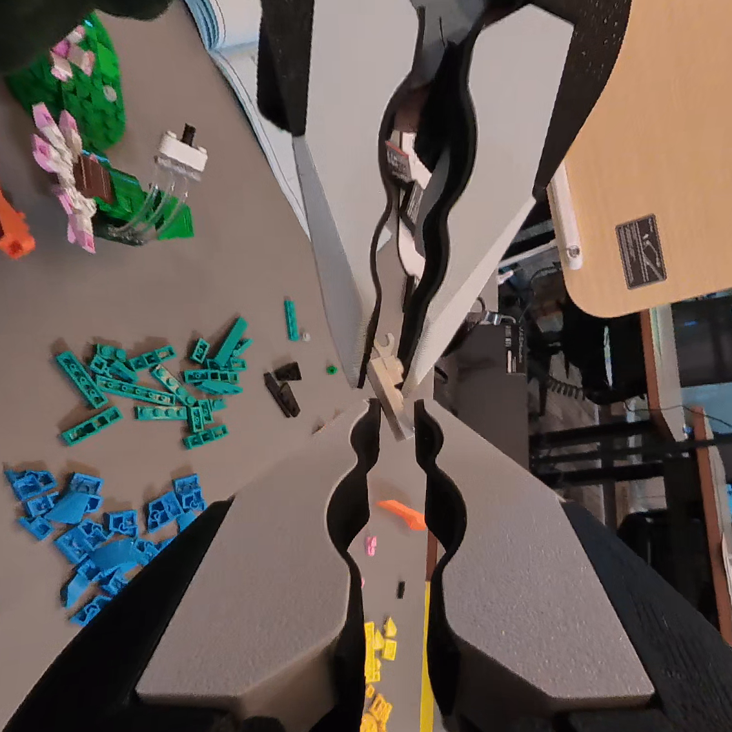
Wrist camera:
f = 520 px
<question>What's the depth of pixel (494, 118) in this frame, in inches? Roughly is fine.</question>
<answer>approximately 6 inches</answer>
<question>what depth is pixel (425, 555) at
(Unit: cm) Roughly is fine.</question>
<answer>approximately 51 centimetres</answer>
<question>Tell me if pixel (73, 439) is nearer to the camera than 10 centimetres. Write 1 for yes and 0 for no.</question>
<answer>0</answer>
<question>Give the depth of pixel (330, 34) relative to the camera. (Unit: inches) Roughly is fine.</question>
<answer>approximately 5 inches</answer>
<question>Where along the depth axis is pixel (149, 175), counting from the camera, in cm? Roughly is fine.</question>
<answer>approximately 37 centimetres</answer>
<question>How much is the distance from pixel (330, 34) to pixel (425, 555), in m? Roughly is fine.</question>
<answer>approximately 0.47 metres</answer>
